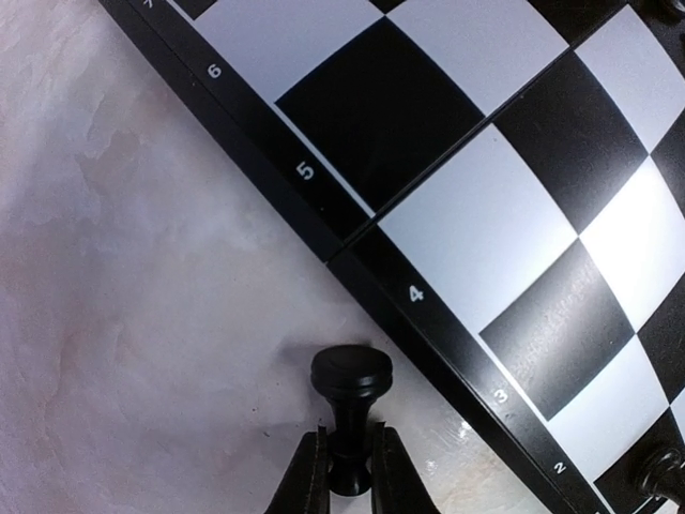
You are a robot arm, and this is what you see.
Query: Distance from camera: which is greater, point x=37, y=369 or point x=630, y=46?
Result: point x=37, y=369
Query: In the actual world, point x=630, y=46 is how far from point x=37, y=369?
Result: 21 centimeters
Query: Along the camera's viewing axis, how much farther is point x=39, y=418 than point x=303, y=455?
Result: 2 centimeters
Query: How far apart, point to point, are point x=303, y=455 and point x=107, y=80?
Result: 12 centimeters
